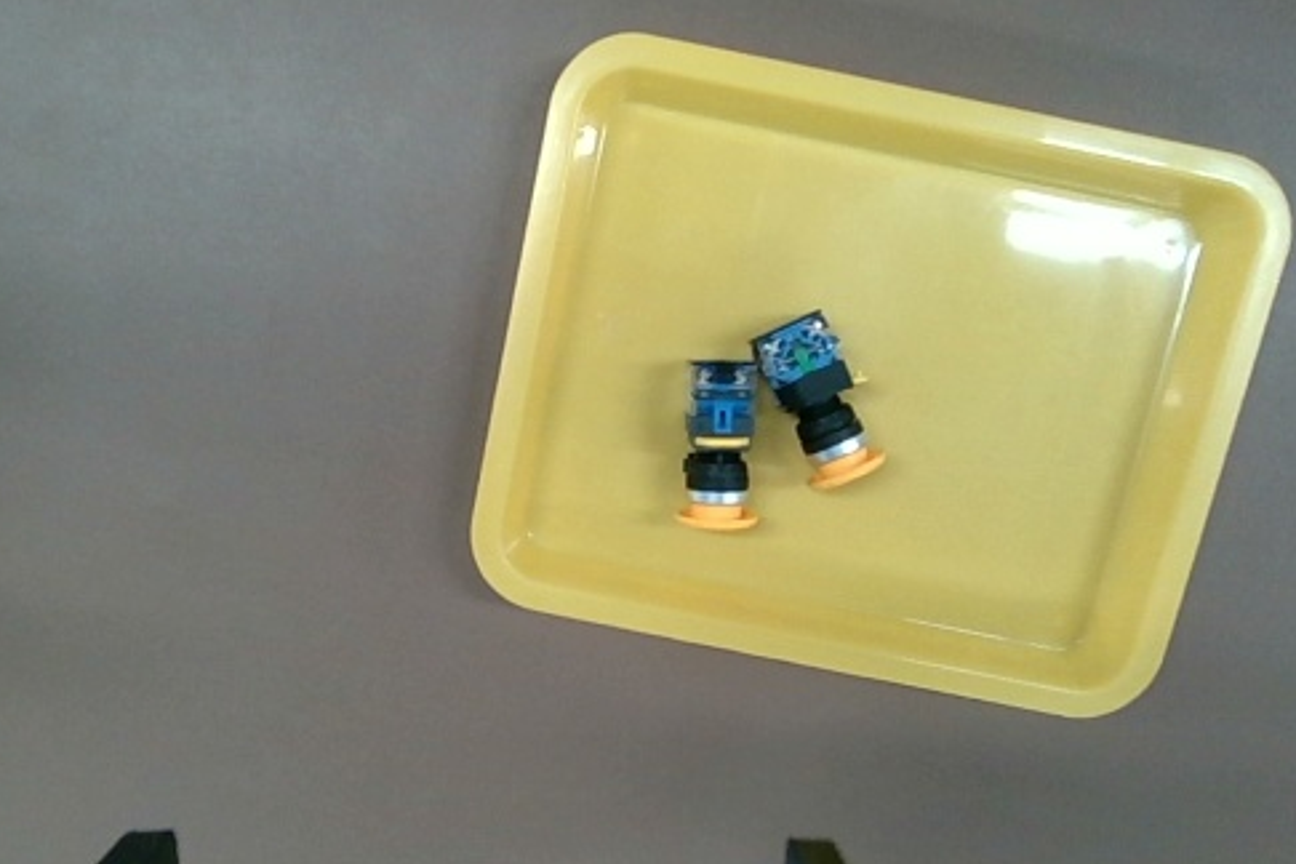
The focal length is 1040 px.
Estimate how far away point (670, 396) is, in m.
0.500
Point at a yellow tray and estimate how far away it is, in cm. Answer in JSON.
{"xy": [1049, 286], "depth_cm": 48.5}
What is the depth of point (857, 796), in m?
0.528
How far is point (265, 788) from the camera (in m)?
0.541
